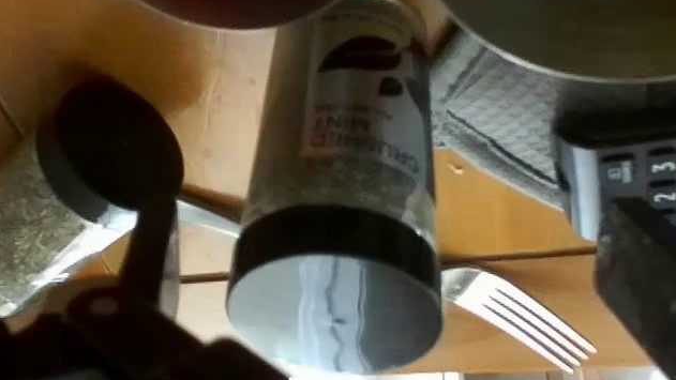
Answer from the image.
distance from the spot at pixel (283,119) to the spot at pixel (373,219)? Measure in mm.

~37 mm.

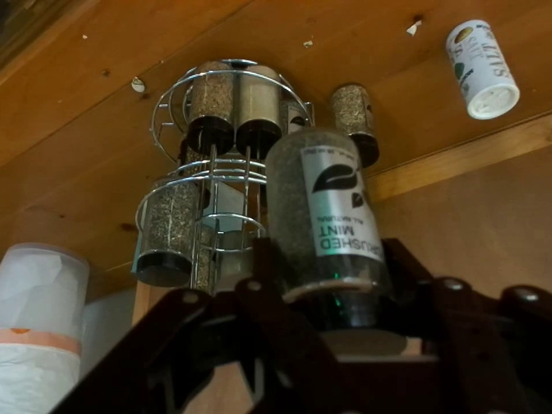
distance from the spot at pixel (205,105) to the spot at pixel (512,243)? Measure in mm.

~361 mm.

